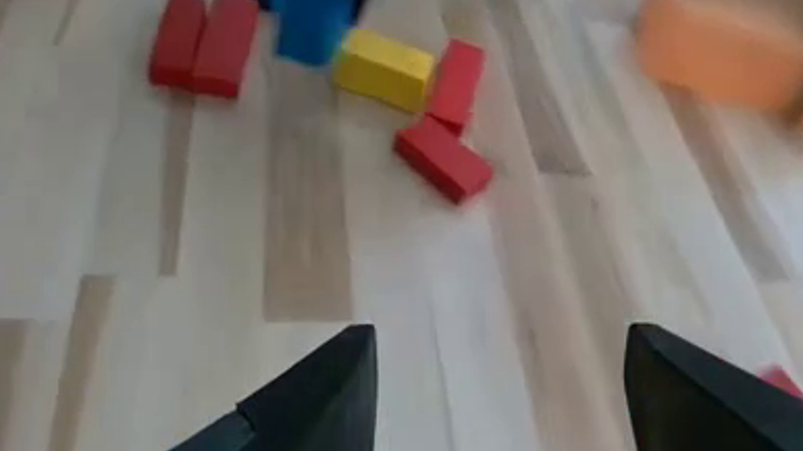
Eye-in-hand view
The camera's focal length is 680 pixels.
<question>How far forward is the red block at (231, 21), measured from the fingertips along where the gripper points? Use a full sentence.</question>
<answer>Along where the gripper points, the separation between its tips and the red block at (231, 21) is 0.374 metres.</answer>
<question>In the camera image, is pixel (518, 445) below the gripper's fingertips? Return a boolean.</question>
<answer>True.</answer>
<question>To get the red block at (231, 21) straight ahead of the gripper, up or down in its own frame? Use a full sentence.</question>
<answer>In the end effector's frame, the vertical direction toward the red block at (231, 21) is up.</answer>
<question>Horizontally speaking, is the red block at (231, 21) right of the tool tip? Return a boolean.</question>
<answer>False</answer>
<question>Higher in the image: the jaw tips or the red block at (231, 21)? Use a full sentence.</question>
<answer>In the image, the red block at (231, 21) appears higher than the jaw tips.</answer>
